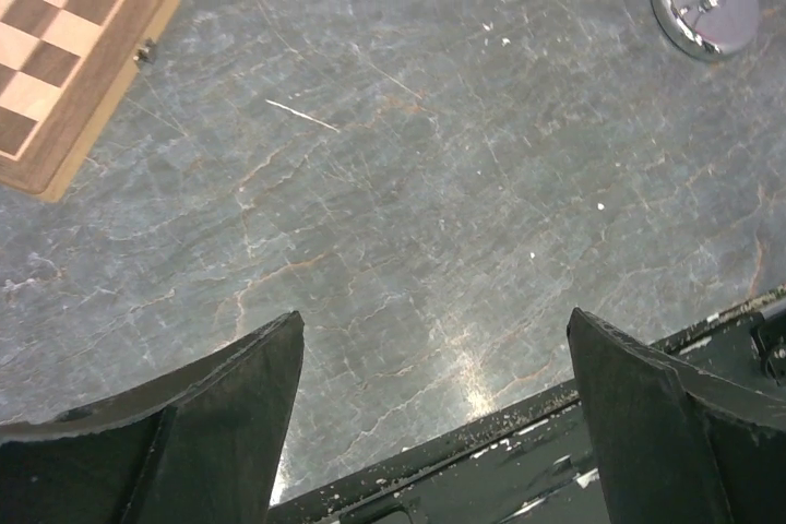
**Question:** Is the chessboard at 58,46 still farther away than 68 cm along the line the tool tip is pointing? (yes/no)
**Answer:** no

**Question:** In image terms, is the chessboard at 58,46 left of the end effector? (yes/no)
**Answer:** yes

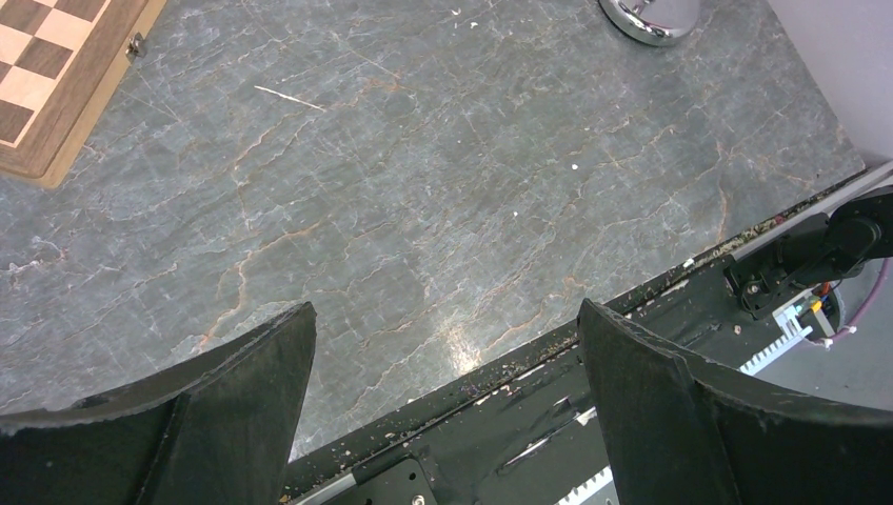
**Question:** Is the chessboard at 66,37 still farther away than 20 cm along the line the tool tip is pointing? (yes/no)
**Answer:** yes

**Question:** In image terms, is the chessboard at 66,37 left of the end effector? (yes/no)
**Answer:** yes

